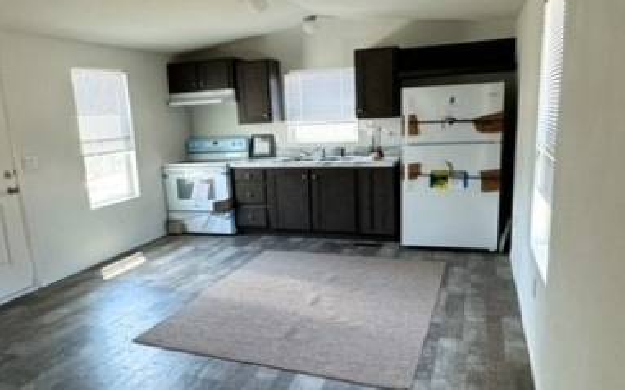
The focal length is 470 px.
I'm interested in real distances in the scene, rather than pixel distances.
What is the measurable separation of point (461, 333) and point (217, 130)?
13.4 feet

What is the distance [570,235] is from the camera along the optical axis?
1841 mm

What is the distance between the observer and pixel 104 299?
373cm

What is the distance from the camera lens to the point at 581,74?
1.74 metres

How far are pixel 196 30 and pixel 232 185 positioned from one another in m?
1.85

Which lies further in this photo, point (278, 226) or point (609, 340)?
point (278, 226)

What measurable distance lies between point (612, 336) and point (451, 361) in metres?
1.71

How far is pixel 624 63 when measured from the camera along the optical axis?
125 centimetres

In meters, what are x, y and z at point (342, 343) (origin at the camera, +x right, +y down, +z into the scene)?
(0.14, 0.95, 3.04)

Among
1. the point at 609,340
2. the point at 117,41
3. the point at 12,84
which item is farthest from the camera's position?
the point at 117,41

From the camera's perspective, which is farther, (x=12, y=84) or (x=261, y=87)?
(x=261, y=87)

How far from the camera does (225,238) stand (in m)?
5.61

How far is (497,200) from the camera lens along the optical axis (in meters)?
4.74

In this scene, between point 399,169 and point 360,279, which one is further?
point 399,169

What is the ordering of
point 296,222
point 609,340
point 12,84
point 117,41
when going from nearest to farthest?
point 609,340
point 12,84
point 117,41
point 296,222

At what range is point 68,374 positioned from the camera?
102 inches

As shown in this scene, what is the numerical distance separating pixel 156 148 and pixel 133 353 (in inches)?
129

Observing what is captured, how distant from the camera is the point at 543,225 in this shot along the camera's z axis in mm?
2784

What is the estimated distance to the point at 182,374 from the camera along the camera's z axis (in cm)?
265

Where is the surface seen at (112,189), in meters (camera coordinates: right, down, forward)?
(-2.29, -0.06, 4.96)

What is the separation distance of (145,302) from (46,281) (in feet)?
3.64

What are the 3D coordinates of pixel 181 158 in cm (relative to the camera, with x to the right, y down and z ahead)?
(-183, -49, 608)

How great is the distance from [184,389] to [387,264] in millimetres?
2538
